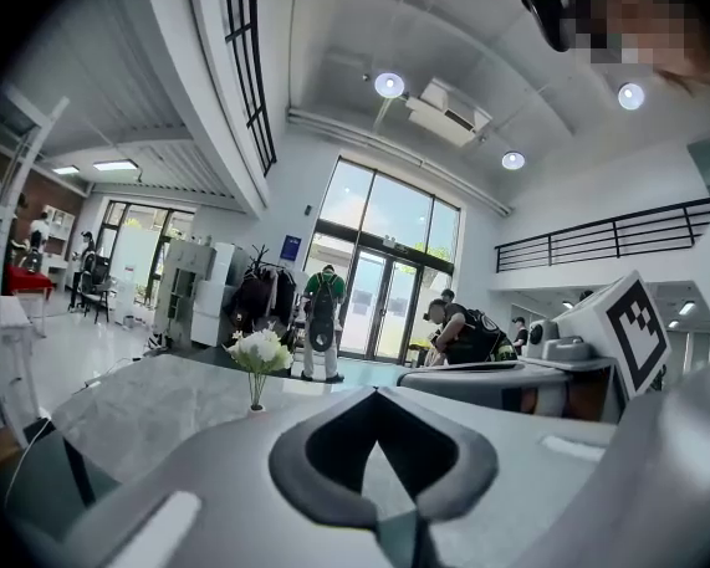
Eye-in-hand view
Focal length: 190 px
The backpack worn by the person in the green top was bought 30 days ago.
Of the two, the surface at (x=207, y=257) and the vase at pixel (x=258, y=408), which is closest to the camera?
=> vase at pixel (x=258, y=408)
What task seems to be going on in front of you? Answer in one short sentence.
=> No clear task can be made out, as the gripper is empty and held over a table while people stand in the background.
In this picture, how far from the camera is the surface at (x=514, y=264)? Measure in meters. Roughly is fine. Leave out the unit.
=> 3.8
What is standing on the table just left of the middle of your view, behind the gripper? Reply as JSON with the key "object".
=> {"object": "a bunch of white flowers in a small vase"}
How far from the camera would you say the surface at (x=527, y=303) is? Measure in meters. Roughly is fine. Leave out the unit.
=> 4.5
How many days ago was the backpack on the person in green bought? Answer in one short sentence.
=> It was bought 30 days ago.
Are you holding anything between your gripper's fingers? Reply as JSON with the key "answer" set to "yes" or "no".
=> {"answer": "no"}
